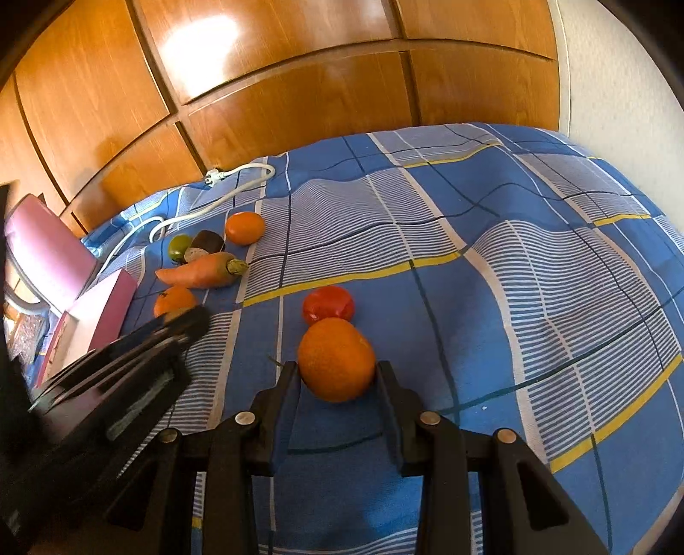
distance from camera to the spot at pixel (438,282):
15.9 cm
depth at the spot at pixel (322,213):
24.3 cm
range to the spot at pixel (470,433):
7.0 cm
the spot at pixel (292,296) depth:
18.3 cm
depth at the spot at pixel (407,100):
34.5 cm
